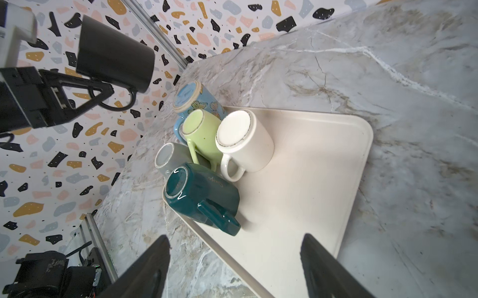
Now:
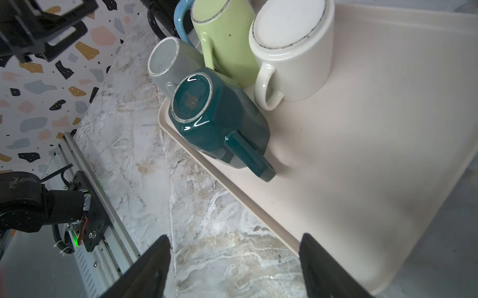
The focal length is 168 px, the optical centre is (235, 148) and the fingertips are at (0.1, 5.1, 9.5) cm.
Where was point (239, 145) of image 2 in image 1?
[208, 210]
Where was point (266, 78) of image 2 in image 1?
[226, 162]
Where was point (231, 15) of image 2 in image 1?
[204, 128]
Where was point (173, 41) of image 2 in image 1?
[170, 145]
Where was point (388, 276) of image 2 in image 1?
out of view
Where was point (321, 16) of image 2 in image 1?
[248, 128]
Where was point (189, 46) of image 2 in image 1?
[182, 145]
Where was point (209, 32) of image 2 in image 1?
[192, 138]
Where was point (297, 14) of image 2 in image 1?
[238, 126]
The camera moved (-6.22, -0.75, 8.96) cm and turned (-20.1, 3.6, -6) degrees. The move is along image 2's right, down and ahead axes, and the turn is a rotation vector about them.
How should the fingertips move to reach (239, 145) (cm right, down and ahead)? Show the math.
Match in image 1: (208, 210)
Lens distortion: small
Without the rotation = (208, 210) rotated by (20.1, -3.6, 6) degrees = (196, 145)
Disparity in x = 196 - 239 = -43 px
Pixels from centre = 196 - 235 = -39 px
Depth = (focal length * move right - pixels from centre * move ahead) / disparity = (168 * (-6.22) - (-39) * 8.96) / (-43) = (-1044.96 - (-349.44)) / (-43) = -695.52 / (-43) = 16.2 cm
Right of the camera = (x - centre x) * depth / focal length = (239 - 235) * 16.2 / 168 = 0.4 cm
Down from the camera = (y - centre y) * depth / focal length = (145 - 148) * 16.2 / 168 = -0.3 cm
From the fingertips = (right, down, depth) - fingertips = (0.4, -0.3, 16.2) - (0.1, 5.1, 9.5) = (0.3, -5.4, 6.7) cm
Is that point where the fingertips would close? no
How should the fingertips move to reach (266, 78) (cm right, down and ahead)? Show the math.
Match in image 1: (226, 162)
Lens distortion: small
Without the rotation = (226, 162) rotated by (20.1, -3.6, 6) degrees = (217, 100)
Disparity in x = 217 - 266 = -49 px
Pixels from centre = 217 - 235 = -18 px
Depth = (focal length * move right - pixels from centre * move ahead) / disparity = (168 * (-6.22) - (-18) * 8.96) / (-49) = (-1044.96 - (-161.28)) / (-49) = -883.68 / (-49) = 18.0 cm
Right of the camera ~ 3.3 cm
Down from the camera ~ -7.0 cm
From the fingertips = (right, down, depth) - fingertips = (3.3, -7.0, 18.0) - (0.1, 5.1, 9.5) = (3.2, -12.1, 8.5) cm
Is that point where the fingertips would close? no
